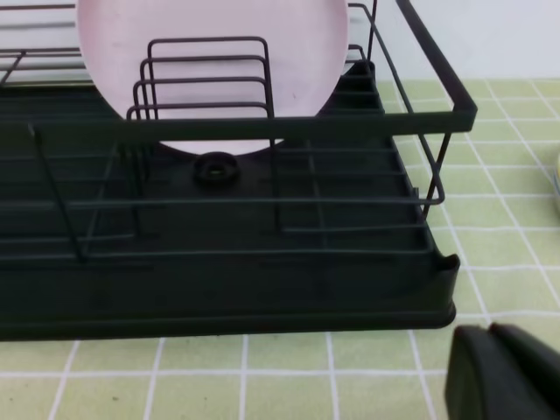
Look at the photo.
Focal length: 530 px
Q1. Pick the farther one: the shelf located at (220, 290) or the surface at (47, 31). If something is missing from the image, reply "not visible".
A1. The surface at (47, 31)

